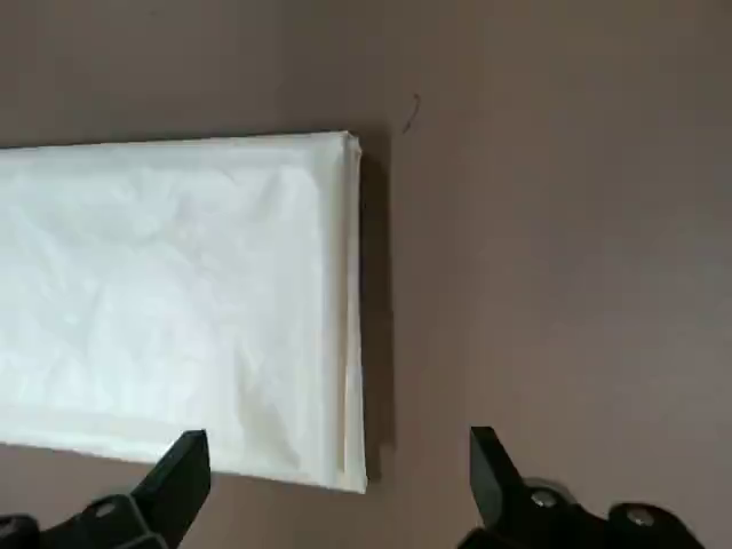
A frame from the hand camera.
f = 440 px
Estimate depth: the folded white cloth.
302 millimetres
